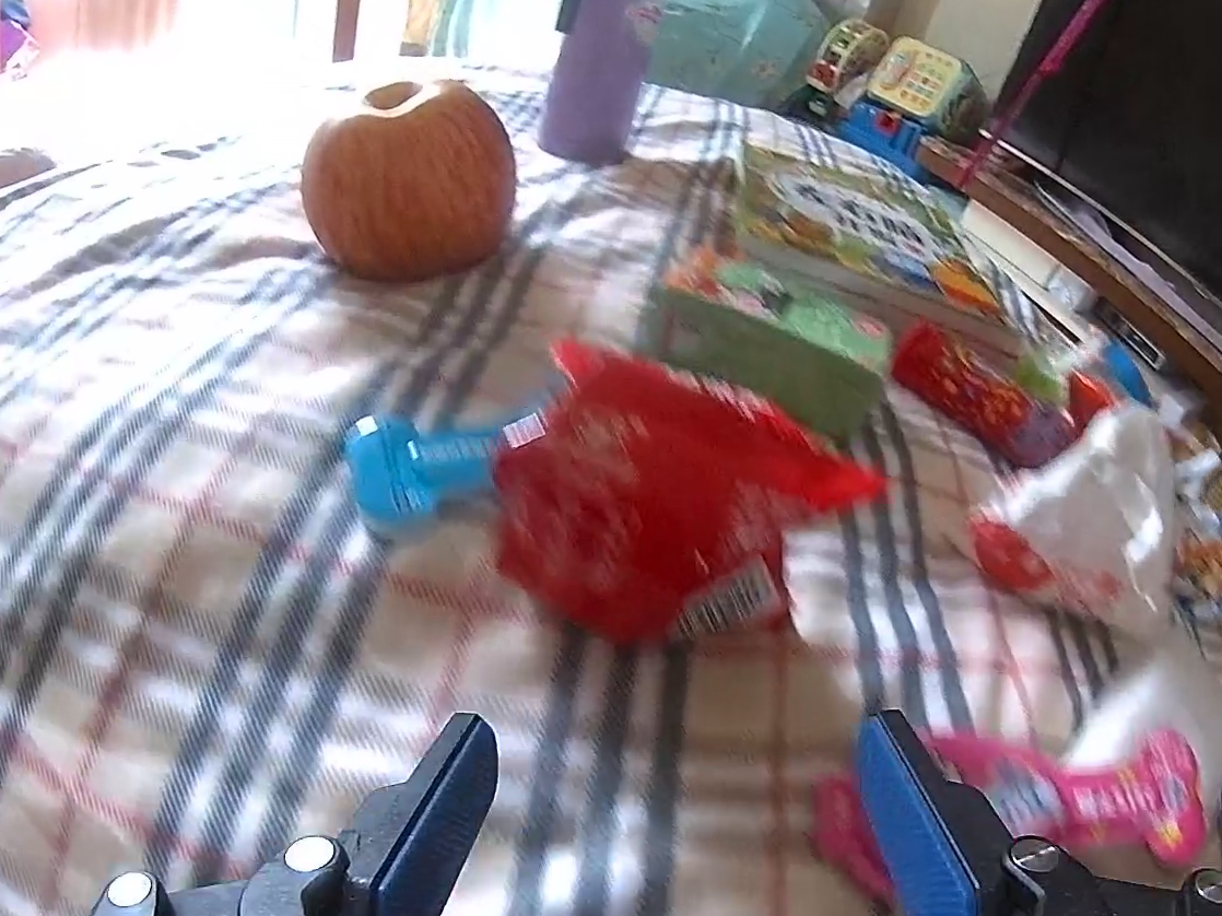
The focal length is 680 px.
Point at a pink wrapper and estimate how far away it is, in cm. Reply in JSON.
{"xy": [1084, 794], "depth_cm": 13.3}
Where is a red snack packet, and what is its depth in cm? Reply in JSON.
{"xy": [643, 509], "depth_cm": 12.9}
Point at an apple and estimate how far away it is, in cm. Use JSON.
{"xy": [407, 180], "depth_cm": 21.0}
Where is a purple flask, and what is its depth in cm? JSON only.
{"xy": [604, 38], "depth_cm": 31.9}
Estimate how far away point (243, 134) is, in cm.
31.3
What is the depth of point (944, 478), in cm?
24.1
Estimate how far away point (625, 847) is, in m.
0.129
